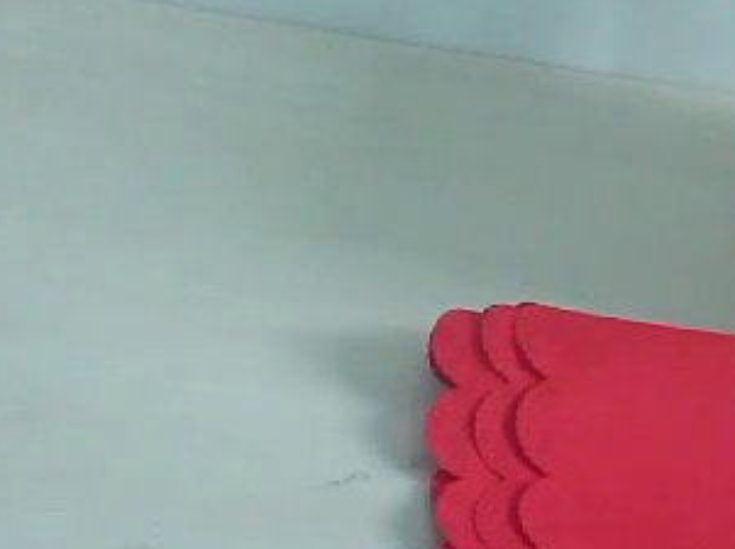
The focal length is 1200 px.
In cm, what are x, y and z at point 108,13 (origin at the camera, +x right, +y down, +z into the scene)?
(-13.5, -13.6, 64.2)

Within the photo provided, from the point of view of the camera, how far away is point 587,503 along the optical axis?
0.356 metres

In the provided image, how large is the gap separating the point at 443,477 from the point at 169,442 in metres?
0.086

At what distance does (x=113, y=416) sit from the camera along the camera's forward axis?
15.14 inches

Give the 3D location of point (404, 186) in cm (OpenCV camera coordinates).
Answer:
(1.6, -3.9, 53.1)

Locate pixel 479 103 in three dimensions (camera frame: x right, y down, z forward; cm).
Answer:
(5.7, -8.6, 61.0)

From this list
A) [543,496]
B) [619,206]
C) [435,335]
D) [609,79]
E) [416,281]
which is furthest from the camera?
[609,79]

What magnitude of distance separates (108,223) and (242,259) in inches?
2.21

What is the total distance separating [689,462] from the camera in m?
0.373

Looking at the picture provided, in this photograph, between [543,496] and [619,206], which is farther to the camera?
[619,206]

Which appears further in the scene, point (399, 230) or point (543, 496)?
point (399, 230)

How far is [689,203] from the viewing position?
0.549 m

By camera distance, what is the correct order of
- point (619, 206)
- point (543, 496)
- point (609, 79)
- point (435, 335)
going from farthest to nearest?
point (609, 79), point (619, 206), point (435, 335), point (543, 496)

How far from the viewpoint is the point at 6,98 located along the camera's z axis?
1.808 ft

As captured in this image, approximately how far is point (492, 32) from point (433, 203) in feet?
0.564

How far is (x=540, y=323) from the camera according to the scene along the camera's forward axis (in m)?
0.420

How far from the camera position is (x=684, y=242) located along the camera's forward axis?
51.9 centimetres

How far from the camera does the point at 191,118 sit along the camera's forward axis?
56.1cm

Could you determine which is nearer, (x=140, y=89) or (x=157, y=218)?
(x=157, y=218)

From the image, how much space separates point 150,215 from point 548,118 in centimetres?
22.2

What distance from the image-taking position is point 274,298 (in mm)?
449

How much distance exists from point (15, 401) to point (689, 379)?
8.69 inches

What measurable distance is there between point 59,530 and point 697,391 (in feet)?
0.681
